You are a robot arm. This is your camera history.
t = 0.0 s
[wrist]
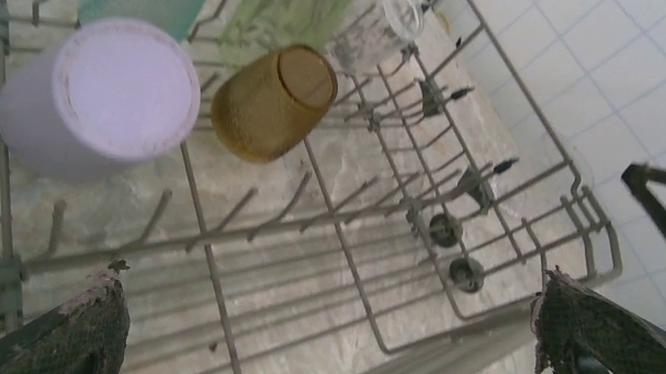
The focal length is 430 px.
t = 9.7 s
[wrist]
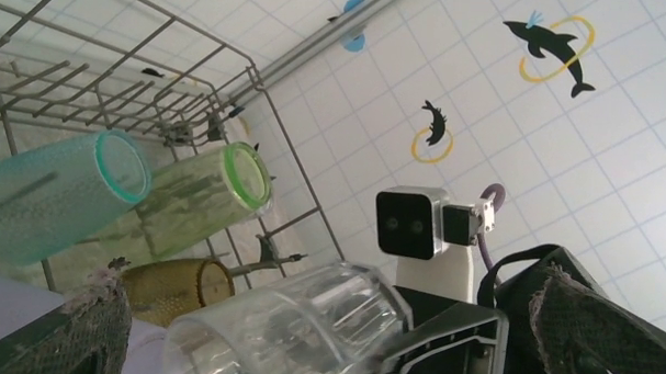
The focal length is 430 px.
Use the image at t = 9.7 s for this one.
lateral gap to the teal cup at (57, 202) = left by 7 inches
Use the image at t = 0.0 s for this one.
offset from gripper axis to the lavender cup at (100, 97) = left by 4 inches; up by 1 inch
